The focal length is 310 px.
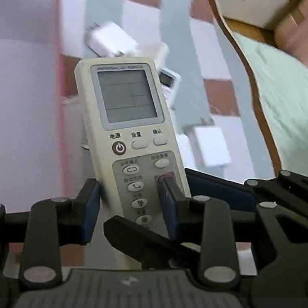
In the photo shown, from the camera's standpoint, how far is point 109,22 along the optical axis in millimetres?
461

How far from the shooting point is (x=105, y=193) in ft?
0.52

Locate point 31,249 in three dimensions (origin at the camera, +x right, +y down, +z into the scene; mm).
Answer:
(-30, 25, 71)

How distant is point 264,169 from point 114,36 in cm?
30.4

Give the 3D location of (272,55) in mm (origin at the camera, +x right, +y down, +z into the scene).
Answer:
(247, -193, 573)

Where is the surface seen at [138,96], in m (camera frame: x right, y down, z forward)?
(-0.009, -0.032, 0.169)

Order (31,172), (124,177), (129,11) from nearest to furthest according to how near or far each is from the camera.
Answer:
(124,177) < (31,172) < (129,11)

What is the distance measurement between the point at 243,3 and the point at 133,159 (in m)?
0.59

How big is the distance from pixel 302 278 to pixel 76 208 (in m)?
0.08

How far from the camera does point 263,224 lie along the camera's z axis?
90 mm

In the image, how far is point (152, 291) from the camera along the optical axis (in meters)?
0.06

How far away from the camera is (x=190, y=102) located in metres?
0.46

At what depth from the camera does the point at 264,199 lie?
168 millimetres

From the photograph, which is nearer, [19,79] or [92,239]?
[92,239]

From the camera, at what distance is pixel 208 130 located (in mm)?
416

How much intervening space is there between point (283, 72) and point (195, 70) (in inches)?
8.05

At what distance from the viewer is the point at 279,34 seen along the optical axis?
0.64 metres

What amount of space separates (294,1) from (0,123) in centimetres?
67.3

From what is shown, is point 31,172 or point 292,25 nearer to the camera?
point 31,172

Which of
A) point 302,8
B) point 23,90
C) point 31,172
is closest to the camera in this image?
point 31,172

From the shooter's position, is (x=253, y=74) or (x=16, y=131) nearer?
(x=16, y=131)

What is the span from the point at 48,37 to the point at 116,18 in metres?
0.14

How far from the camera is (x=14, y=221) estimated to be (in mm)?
91
